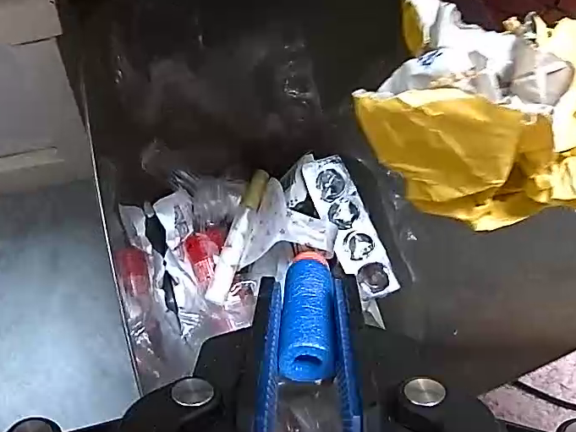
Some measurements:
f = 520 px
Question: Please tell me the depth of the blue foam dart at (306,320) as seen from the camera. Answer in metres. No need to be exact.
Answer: About 0.10 m from the camera.

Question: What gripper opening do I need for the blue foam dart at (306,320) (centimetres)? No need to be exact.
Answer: I'd estimate 1 cm.

